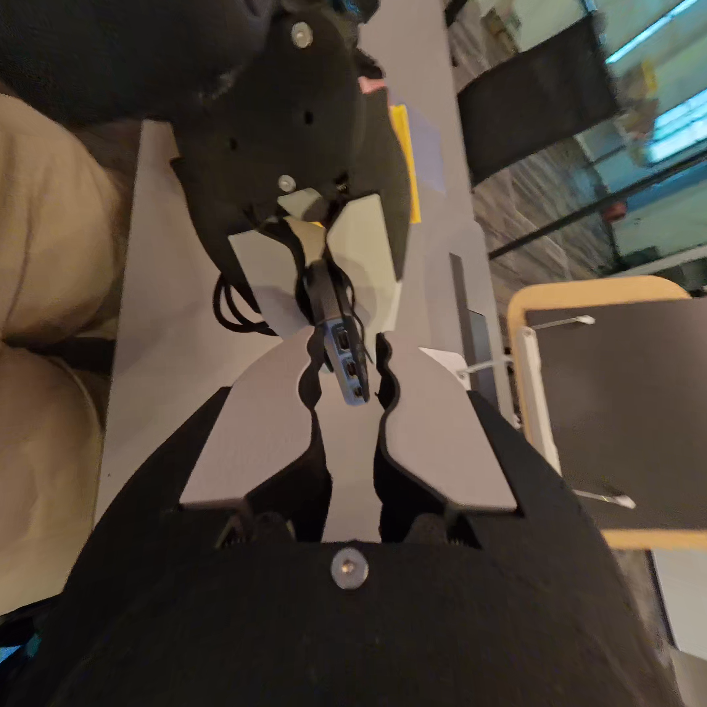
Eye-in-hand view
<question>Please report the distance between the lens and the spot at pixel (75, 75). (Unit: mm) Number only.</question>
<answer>42</answer>
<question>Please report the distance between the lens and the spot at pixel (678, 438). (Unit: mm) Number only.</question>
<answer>390</answer>
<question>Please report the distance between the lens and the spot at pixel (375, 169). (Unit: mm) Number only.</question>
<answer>123</answer>
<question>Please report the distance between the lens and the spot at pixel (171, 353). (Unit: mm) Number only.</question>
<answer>301</answer>
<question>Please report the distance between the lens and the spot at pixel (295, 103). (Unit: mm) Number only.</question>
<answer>108</answer>
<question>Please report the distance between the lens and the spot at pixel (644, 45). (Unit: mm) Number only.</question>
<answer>4414</answer>
